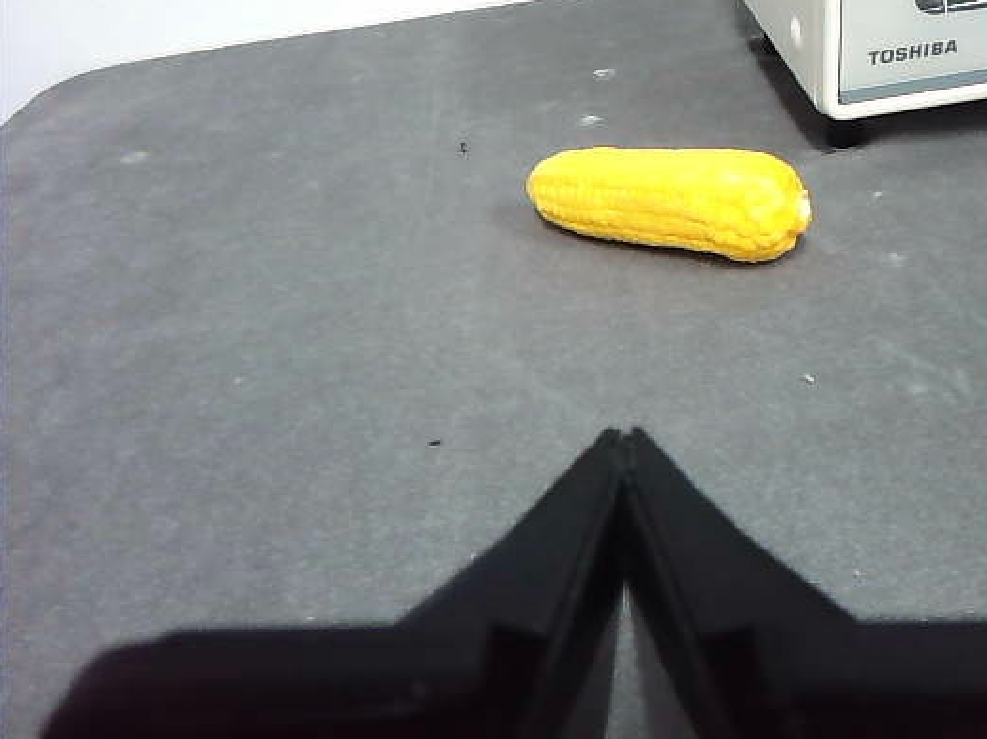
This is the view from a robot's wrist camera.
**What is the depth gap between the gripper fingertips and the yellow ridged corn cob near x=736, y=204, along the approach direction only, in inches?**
approx. 8.9 in

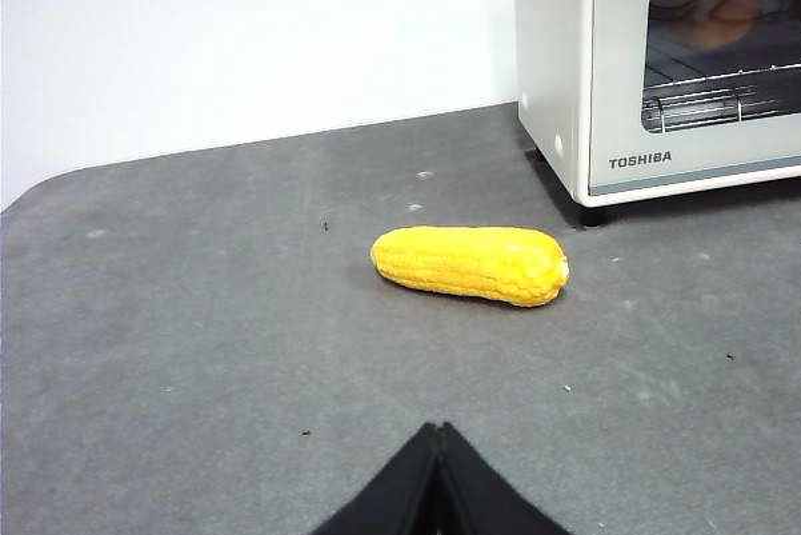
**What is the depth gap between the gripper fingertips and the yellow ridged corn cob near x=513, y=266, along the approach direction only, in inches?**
approx. 8.9 in

